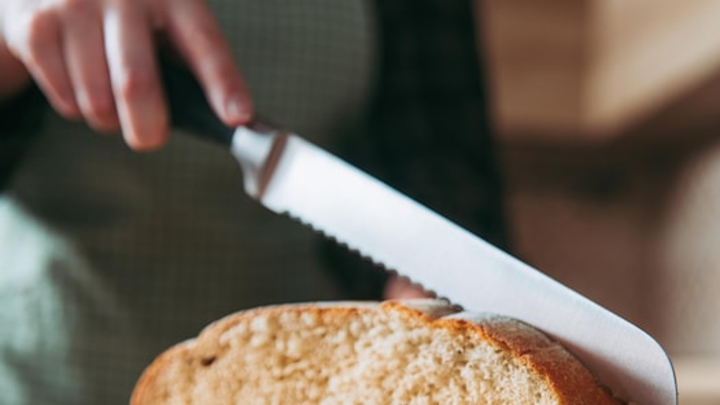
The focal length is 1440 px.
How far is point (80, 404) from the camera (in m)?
0.749
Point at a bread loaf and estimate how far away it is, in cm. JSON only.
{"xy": [390, 404], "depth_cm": 59.6}
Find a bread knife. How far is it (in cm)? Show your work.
Position in the image: (428, 246)
Opposite edges: (165, 89), (675, 390)
Size in the image = √((675 − 165)² + (390 − 89)²) = 592 px
Real size ≈ 25.2 cm
Depth = focal length × real size / size in the image = 1440 × 25.2 / 592 = 61.3 cm
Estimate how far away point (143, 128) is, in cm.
63.7
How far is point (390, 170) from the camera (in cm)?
85.1
